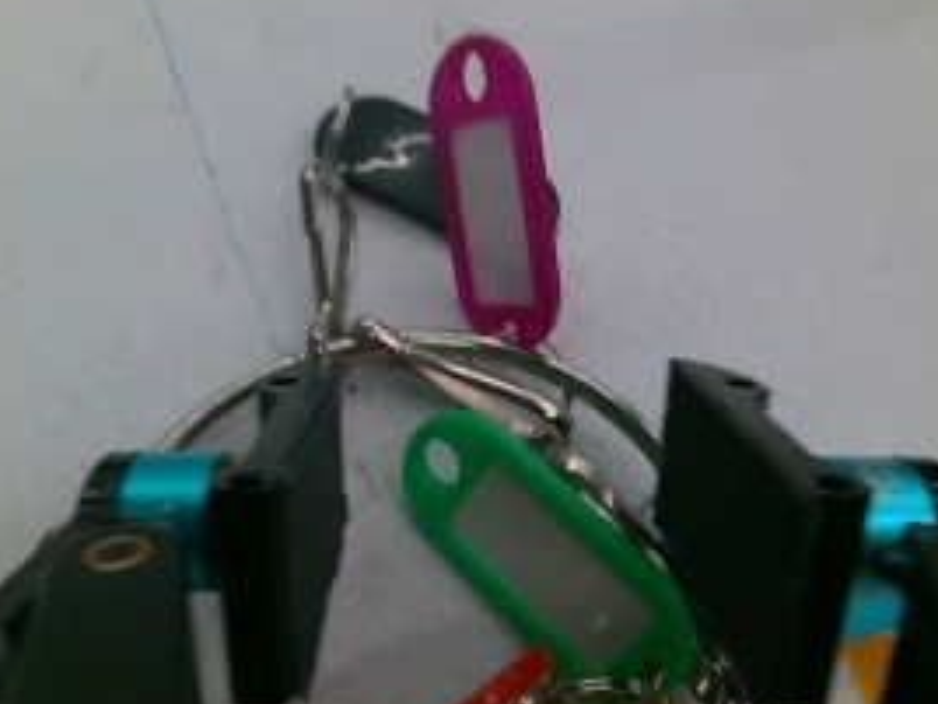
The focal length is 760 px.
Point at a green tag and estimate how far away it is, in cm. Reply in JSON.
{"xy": [547, 558], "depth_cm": 10.1}
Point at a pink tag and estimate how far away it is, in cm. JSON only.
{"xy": [484, 110], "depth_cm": 11.3}
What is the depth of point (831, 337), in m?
0.13
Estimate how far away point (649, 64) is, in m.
0.16
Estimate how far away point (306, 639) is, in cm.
7.6
